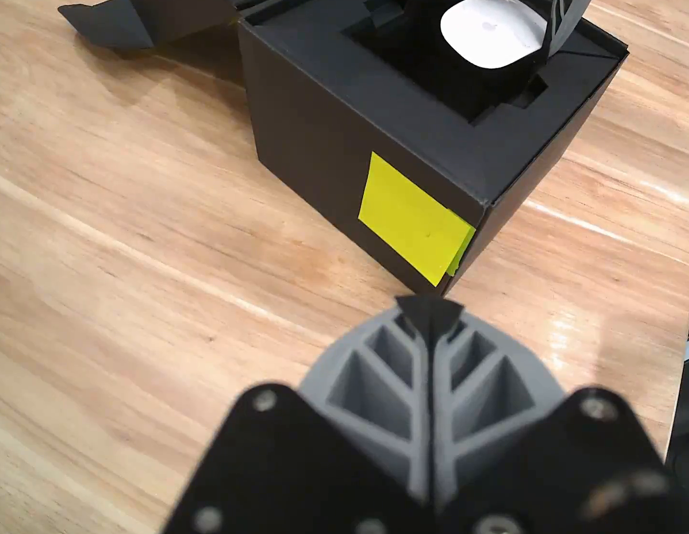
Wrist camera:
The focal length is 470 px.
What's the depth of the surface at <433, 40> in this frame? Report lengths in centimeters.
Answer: 39.8
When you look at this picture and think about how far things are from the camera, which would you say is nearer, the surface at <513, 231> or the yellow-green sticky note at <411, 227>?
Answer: yellow-green sticky note at <411, 227>
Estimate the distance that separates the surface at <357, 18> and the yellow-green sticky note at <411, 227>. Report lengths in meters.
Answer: 0.161
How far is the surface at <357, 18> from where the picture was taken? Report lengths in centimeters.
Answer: 32.1
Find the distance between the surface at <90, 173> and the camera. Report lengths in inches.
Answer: 16.6
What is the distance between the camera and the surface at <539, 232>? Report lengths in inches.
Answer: 16.4
